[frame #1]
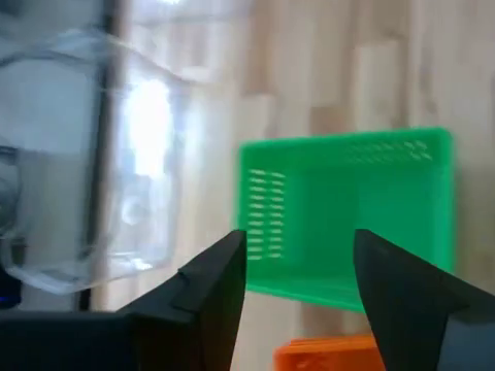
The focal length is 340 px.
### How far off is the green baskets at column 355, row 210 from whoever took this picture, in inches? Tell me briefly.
Its depth is about 11.3 inches.

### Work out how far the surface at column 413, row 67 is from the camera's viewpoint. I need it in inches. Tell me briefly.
Somewhere near 10.7 inches.

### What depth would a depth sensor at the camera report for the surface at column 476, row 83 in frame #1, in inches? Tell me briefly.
Its depth is about 9.6 inches.

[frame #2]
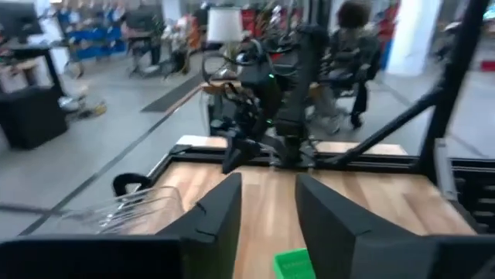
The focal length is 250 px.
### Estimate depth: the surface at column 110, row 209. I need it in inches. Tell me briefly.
The surface at column 110, row 209 sits about 22.7 inches away.

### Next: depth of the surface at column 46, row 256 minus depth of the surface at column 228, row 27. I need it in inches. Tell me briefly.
Just about -63.4 inches.

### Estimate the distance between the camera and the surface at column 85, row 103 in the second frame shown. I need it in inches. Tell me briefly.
Roughly 144.5 inches from the viewpoint.

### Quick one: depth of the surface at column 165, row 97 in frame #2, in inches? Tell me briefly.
It's about 161.4 inches away.

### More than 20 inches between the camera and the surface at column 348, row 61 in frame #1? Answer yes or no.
No

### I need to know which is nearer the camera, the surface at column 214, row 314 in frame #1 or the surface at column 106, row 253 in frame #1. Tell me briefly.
the surface at column 214, row 314 in frame #1

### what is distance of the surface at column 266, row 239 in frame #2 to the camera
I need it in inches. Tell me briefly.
Somewhere near 19.6 inches.

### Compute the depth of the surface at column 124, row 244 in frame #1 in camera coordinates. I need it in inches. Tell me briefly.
19.1 inches or so.

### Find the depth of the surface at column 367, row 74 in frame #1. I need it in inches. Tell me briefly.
Looks like 11.7 inches.

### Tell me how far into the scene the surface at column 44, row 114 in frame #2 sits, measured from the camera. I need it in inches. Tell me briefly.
Estimated at 108.4 inches.

